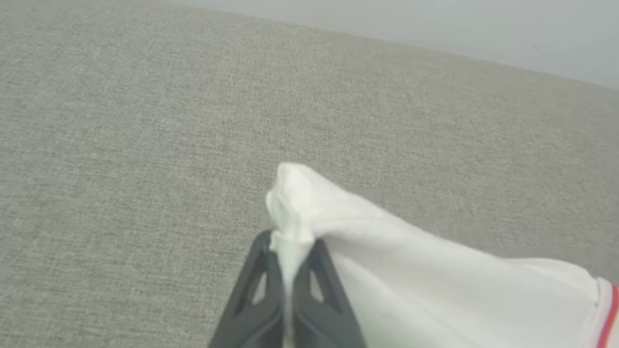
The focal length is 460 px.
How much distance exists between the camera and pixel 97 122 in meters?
0.239

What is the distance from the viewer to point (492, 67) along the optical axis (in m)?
0.403

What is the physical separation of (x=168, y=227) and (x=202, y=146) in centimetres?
5.8

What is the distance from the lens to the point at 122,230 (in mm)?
189

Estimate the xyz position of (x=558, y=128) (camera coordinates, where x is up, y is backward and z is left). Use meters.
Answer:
(0.032, -0.326, -0.178)

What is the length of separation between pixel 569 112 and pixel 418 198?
0.198 m

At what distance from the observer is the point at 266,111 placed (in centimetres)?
27.3

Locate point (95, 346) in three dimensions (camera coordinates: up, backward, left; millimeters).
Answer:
(-60, -152, 74)

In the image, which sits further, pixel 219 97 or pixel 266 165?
pixel 219 97

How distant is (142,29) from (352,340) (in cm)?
32.0

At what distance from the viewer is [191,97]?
0.271 metres

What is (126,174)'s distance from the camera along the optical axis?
21.3cm

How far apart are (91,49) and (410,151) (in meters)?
0.213

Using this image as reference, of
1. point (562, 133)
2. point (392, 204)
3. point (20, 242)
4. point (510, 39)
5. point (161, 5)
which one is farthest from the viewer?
point (510, 39)

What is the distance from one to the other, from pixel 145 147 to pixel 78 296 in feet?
0.288

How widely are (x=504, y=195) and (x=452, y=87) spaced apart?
0.123m

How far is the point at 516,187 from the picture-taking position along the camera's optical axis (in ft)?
0.853

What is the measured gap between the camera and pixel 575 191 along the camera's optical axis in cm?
26.9

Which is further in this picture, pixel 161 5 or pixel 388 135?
pixel 161 5

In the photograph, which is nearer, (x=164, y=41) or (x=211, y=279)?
(x=211, y=279)

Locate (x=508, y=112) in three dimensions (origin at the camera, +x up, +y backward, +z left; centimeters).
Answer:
(4.4, -33.1, -14.3)

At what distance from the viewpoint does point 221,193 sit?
0.216 m

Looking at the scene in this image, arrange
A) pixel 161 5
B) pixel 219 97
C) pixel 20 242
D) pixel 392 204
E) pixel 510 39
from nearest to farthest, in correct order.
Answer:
1. pixel 20 242
2. pixel 392 204
3. pixel 219 97
4. pixel 161 5
5. pixel 510 39
